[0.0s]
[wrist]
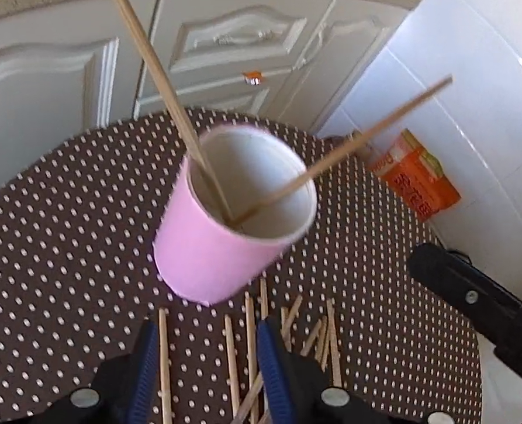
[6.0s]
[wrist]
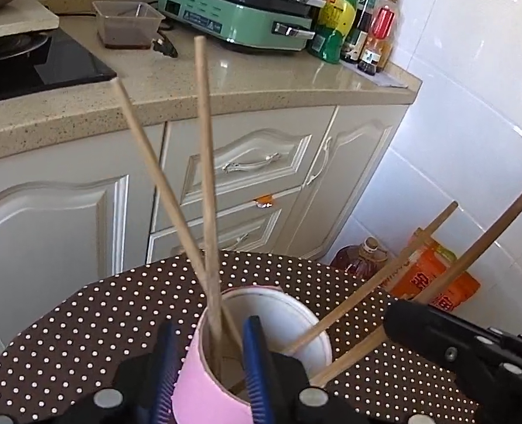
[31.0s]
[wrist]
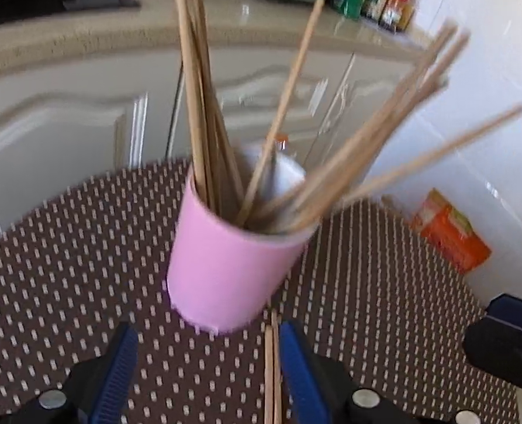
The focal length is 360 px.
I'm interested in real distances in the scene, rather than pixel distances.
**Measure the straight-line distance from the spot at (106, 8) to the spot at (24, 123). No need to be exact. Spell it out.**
twenty centimetres

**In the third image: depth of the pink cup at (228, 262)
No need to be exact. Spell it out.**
twenty centimetres

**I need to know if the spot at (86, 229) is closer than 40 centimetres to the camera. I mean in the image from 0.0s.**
yes

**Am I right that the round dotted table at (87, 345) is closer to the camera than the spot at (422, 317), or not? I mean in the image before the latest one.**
no

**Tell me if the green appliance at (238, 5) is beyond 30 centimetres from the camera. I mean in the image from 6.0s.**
yes

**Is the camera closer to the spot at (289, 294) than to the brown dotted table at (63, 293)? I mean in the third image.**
no

